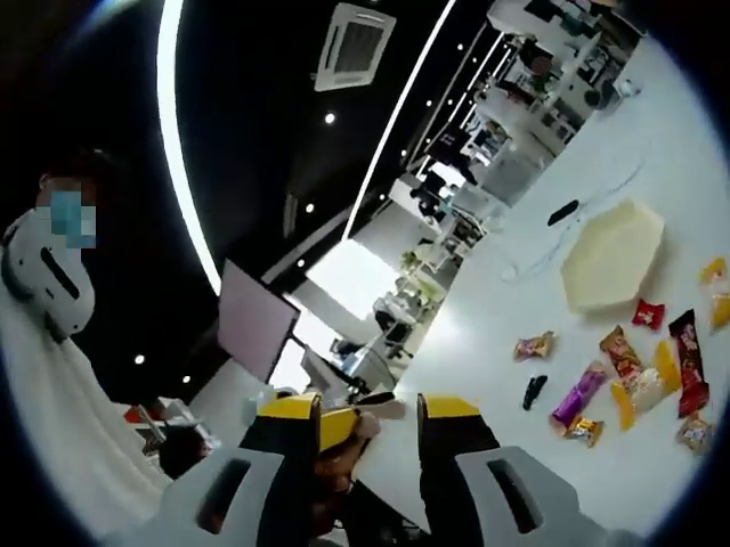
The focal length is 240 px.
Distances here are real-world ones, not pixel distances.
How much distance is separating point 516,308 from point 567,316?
0.172m

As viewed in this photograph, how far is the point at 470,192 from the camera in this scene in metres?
2.119

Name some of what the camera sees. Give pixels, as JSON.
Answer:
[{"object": "hexagonal container", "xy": [610, 253]}]

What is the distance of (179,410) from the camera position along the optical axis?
2020mm

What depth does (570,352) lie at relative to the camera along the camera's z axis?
22.6 centimetres

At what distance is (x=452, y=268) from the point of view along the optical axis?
380.9 centimetres

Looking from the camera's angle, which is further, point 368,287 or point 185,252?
point 368,287

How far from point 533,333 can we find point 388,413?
309 millimetres

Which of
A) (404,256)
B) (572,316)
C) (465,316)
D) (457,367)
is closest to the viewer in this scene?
(572,316)

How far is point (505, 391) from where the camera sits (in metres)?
0.305

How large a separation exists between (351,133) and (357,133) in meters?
0.145

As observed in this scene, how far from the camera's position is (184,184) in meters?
1.249

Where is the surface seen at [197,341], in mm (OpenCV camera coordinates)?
(-2876, 986, 3229)

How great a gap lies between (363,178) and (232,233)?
115.89 inches

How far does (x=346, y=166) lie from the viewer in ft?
13.003

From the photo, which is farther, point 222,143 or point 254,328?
point 222,143

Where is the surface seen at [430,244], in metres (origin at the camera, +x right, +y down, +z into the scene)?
(0.930, -0.581, 3.569)

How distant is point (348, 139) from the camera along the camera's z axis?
337.6 cm
